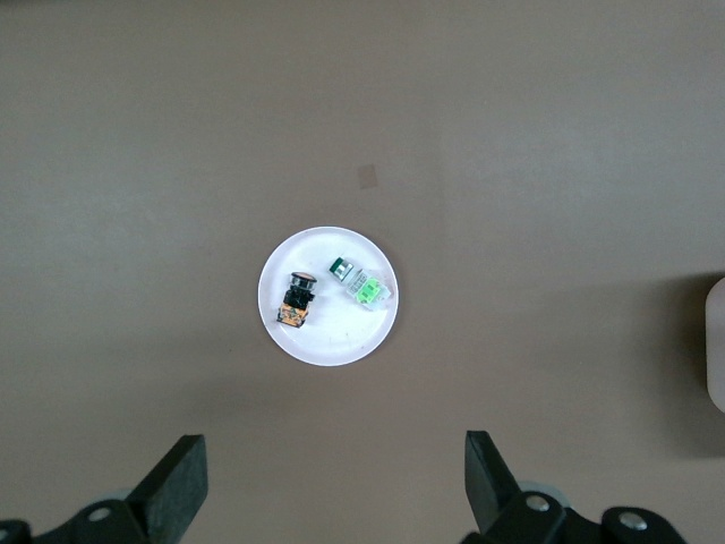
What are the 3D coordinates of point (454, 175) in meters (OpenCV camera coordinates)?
(0.118, -0.135, 0.581)

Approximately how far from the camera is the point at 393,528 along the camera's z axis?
616 millimetres

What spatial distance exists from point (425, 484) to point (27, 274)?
62.4 cm

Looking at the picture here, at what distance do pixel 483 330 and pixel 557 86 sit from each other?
0.336 metres

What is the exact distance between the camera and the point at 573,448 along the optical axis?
60.3 cm

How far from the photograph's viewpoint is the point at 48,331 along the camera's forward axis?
606 mm

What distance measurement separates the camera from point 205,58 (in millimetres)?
577

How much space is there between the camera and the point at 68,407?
0.613 metres

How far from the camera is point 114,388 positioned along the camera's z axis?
610 millimetres

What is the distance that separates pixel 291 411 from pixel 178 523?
19.47 inches

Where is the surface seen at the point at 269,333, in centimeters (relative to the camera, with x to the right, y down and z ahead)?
(-13.3, 7.8, 60.0)

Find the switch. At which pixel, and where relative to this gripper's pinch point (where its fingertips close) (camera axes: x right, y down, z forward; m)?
(296, 303), offset (-0.080, -0.028, 0.403)

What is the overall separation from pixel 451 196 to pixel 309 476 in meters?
0.433

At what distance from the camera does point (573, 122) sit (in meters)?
0.574

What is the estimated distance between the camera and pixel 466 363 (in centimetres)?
59.8
